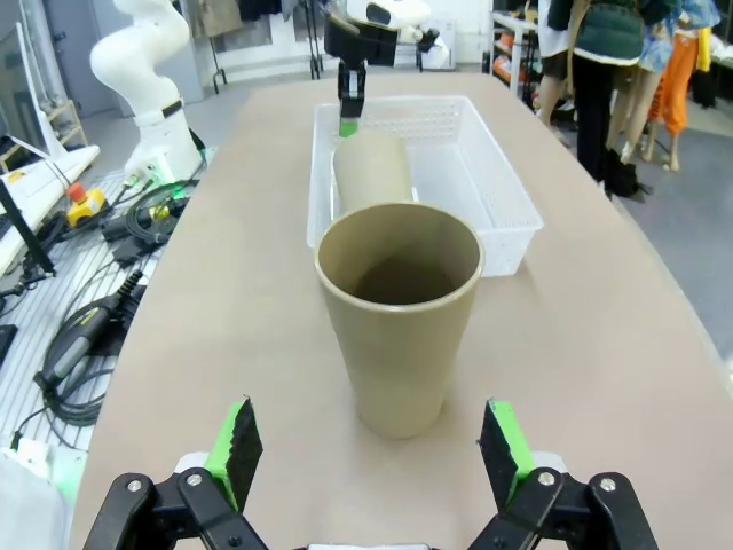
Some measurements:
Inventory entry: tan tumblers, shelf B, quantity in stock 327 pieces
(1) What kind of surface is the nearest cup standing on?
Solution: It is standing on a plain, light brown tabletop.
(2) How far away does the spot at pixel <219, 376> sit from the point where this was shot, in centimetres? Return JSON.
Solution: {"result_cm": 34.7}
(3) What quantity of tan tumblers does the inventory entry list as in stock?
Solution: 327 pieces
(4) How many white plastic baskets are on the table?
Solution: Just one
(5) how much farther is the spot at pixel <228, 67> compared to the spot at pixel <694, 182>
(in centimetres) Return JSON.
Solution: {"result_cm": 145.7}
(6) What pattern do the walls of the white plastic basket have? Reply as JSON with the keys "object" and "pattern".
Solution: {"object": "white plastic basket", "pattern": "perforated with small holes"}
